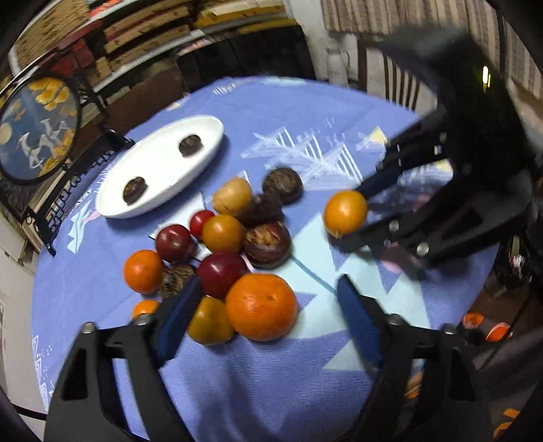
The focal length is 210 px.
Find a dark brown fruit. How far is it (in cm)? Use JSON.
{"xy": [266, 244], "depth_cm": 16.3}
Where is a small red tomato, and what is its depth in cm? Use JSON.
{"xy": [200, 217], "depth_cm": 19.6}
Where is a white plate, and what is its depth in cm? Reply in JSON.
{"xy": [155, 158], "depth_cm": 34.8}
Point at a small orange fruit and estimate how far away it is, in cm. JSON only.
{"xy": [261, 303], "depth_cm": 11.4}
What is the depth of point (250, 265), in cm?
17.6
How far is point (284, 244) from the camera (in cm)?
16.4
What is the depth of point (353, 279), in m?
0.144
